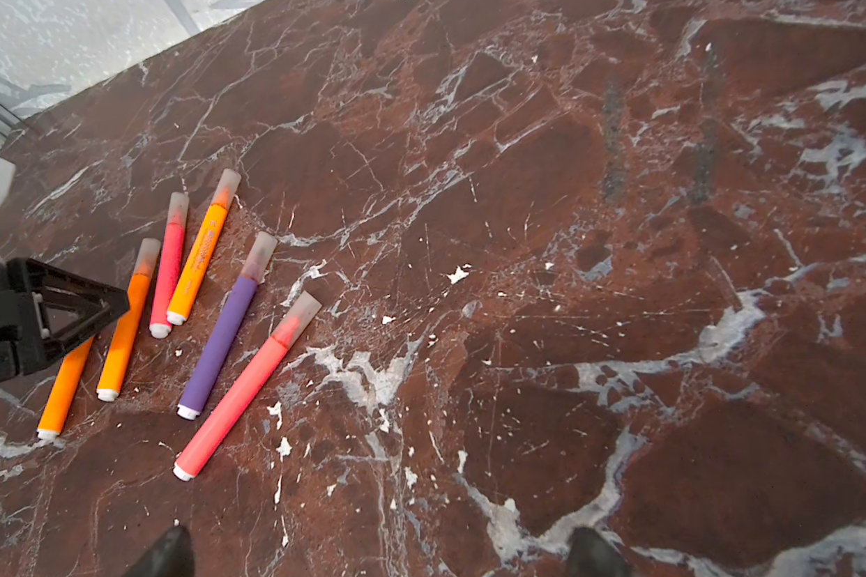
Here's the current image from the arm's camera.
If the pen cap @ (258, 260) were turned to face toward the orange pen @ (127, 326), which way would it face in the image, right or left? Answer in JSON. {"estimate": "left"}
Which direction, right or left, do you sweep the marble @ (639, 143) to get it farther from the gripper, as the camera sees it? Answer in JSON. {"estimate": "right"}
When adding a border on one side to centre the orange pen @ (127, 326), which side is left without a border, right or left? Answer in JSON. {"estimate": "right"}
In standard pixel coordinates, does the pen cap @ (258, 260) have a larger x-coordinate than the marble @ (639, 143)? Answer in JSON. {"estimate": "no"}
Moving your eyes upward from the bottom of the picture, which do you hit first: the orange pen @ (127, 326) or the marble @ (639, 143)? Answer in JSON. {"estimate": "the orange pen"}
